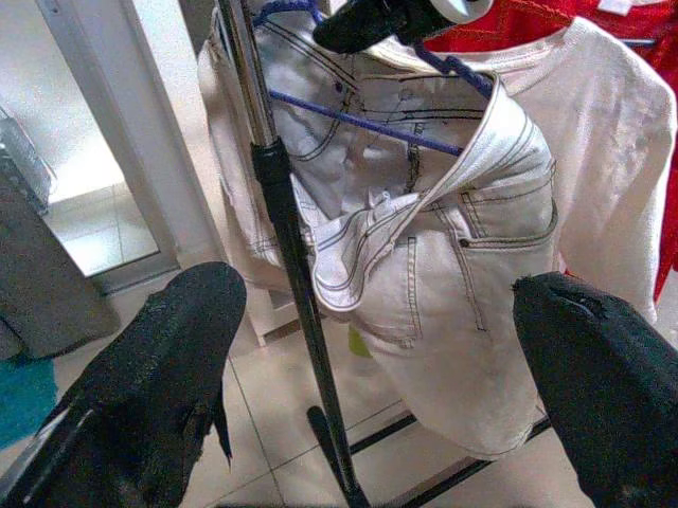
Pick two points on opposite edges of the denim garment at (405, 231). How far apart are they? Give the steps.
Physical size ≈ 21.7 cm
Endpoints: (310, 253), (551, 198)
Apparent size = √((551 - 310)² + (253 - 198)²) = 247 px
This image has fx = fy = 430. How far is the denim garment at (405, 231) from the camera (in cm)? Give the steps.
Depth = focal length · physical size / apparent size = 430 · 21.7 / 247 = 37.8 cm
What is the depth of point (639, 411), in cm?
6.3
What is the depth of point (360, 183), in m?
0.425
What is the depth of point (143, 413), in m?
0.062
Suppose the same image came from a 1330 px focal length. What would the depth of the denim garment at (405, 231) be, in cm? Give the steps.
Depth = focal length · physical size / apparent size = 1330 · 21.7 / 247 = 116.8 cm
